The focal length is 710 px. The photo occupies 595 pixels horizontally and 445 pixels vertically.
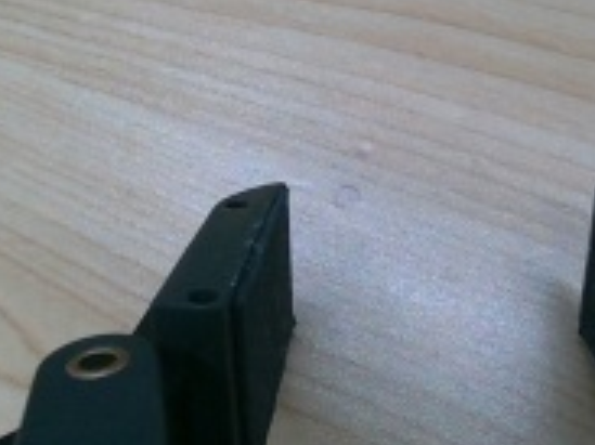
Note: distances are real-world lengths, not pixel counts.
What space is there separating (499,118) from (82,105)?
79 mm

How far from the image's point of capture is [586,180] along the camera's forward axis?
123mm

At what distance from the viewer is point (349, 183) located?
5.00 inches

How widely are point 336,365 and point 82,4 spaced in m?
0.094

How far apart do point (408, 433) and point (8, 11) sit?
0.118 metres

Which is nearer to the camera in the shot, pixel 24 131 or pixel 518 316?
pixel 518 316

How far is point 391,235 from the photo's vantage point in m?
0.121

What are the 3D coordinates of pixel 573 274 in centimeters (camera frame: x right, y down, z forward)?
(4.7, 0.9, 11.5)

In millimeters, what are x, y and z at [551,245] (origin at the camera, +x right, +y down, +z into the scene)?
(44, 4, 118)

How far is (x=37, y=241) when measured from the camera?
0.127 metres

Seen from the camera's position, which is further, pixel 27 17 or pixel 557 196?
pixel 27 17

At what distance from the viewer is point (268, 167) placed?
0.130 meters

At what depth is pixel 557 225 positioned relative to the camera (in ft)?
0.391

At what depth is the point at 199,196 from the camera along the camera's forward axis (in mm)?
129

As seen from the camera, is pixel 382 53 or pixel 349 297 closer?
pixel 349 297

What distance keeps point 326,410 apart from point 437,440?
0.68 inches

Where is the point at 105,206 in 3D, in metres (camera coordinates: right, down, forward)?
(-0.033, -0.003, 0.130)

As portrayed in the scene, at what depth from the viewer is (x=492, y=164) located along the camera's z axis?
12.6 cm

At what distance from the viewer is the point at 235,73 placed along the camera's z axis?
141 mm

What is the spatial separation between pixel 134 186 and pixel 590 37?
0.307ft
